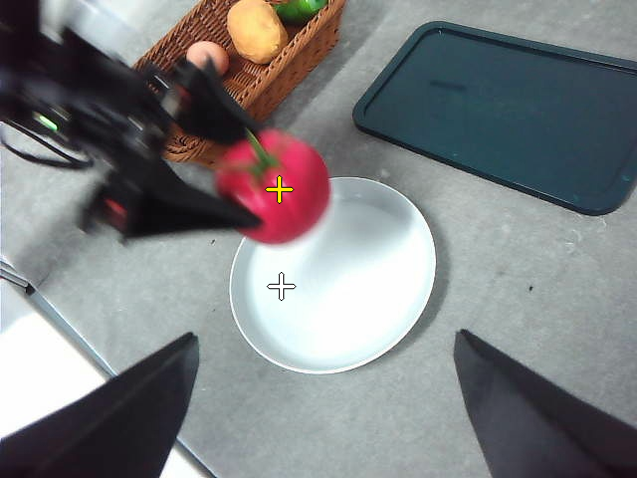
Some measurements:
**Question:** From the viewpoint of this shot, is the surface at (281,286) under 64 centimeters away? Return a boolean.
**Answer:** True

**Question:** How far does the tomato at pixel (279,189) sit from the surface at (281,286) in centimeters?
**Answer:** approx 16.5 centimeters

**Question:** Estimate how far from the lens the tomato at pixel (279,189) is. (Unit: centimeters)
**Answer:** It's about 26.0 centimeters away.

